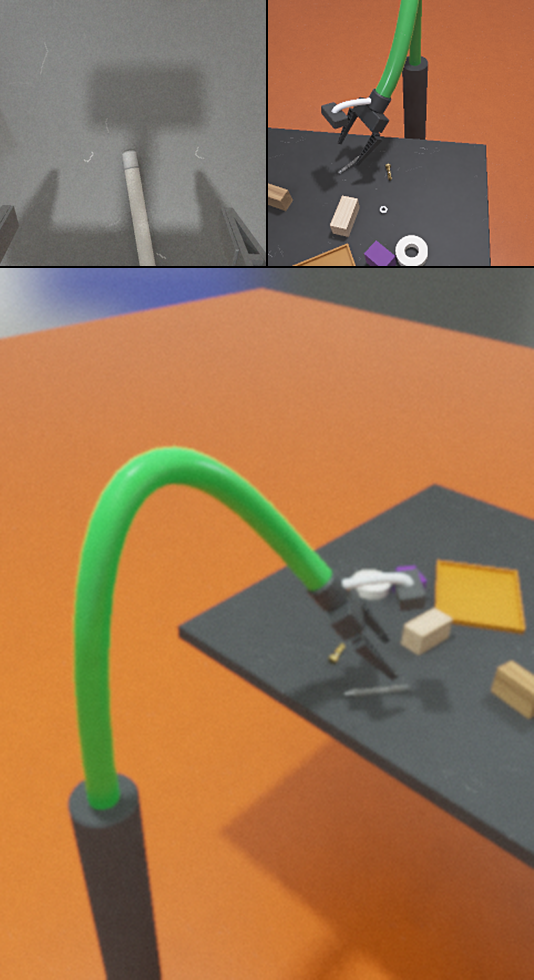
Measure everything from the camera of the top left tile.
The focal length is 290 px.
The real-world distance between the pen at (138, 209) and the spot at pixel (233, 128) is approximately 8.0cm.
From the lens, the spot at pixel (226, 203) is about 17.5cm away.
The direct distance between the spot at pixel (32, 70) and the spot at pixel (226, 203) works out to 15.4cm.
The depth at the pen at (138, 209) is 16.7cm.
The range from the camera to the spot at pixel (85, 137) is 18.7cm.
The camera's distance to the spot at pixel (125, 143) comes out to 18.5cm.
